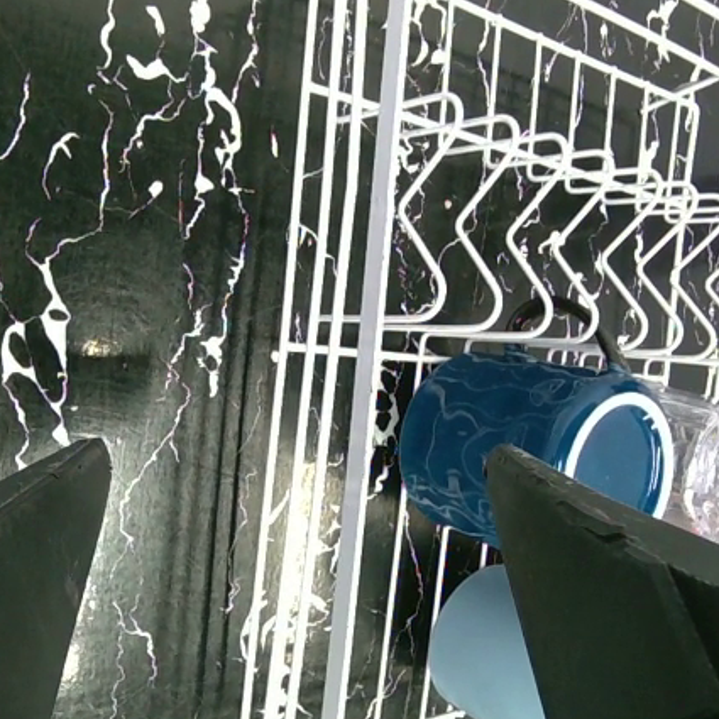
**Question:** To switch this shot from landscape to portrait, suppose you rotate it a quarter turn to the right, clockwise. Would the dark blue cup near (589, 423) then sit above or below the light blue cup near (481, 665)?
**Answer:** Below

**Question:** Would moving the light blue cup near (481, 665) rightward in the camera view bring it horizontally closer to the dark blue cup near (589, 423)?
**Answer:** Yes

